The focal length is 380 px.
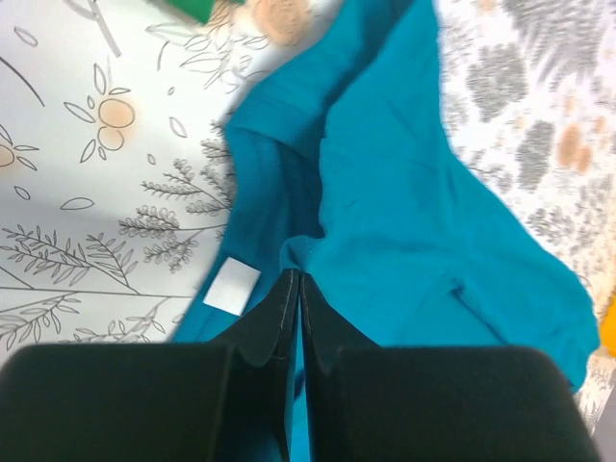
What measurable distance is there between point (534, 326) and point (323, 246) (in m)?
0.301

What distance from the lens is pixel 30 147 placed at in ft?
0.444

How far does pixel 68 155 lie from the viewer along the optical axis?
142 mm

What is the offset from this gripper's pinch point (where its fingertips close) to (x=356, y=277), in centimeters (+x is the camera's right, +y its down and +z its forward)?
(3.6, 0.8, 8.1)

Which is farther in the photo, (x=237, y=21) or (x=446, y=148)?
(x=446, y=148)

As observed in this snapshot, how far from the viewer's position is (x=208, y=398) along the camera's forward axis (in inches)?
1.18

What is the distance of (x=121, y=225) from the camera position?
6.26 inches

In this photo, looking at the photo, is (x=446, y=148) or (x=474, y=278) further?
(x=474, y=278)

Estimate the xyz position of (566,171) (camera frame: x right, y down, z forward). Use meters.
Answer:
(0.259, -0.061, 0.363)

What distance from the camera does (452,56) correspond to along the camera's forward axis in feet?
0.783

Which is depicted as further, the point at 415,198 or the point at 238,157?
the point at 415,198

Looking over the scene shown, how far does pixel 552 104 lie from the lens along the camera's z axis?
0.318 m

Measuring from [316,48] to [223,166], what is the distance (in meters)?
0.070

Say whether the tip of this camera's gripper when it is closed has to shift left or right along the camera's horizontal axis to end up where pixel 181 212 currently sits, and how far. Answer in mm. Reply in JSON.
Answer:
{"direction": "left", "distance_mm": 53}

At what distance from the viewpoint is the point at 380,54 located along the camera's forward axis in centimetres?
18.5

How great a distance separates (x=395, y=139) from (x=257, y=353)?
174mm

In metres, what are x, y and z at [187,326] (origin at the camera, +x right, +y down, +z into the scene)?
(-0.056, 0.045, 0.185)

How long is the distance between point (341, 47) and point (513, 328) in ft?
1.060

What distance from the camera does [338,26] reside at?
0.182 meters

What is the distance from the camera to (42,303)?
15.0 cm

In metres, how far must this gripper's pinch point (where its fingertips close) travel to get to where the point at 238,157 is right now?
0.065

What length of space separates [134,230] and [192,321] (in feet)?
0.176

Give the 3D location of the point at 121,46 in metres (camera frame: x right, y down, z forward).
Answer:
(-0.068, -0.072, 0.142)

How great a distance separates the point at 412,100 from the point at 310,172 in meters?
0.073

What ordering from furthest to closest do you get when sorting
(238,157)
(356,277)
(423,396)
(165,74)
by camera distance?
(356,277) → (238,157) → (165,74) → (423,396)

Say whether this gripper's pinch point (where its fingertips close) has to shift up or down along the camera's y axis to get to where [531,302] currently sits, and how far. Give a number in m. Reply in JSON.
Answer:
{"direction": "down", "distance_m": 0.050}

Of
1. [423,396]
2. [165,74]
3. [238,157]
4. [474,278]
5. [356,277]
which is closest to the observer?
[423,396]
